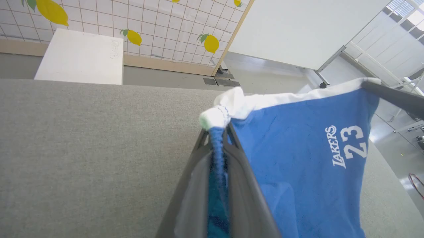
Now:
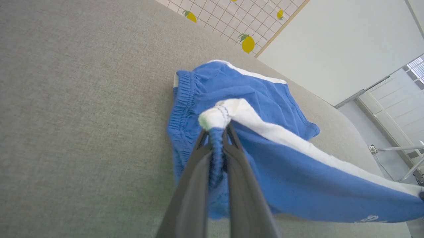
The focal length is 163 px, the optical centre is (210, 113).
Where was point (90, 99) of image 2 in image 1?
out of view
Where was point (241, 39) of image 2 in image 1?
[202, 41]
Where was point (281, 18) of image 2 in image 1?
[239, 4]
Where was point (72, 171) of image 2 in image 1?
out of view
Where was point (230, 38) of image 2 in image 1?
[188, 43]
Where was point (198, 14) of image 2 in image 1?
[140, 29]
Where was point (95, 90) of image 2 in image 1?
out of view
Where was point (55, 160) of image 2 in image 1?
out of view
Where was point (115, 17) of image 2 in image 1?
out of view
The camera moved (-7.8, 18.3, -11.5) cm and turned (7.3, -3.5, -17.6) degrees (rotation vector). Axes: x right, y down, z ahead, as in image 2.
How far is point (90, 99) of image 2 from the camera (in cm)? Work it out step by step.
Same point in image 1: out of view, so can't triangulate
Depth ≈ 15.5 cm
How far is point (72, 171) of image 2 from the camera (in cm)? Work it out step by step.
Same point in image 1: out of view, so can't triangulate
Depth ≈ 12.3 cm
